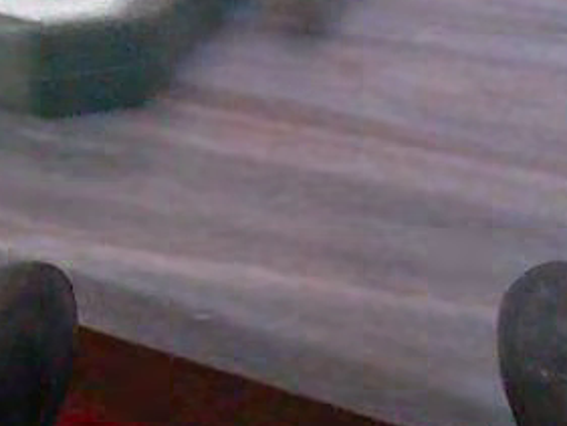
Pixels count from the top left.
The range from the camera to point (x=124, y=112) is 0.20 m.
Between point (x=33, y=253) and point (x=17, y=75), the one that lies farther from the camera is point (x=17, y=75).
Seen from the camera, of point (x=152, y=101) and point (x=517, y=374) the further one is point (x=152, y=101).
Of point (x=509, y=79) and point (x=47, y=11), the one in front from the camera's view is point (x=47, y=11).
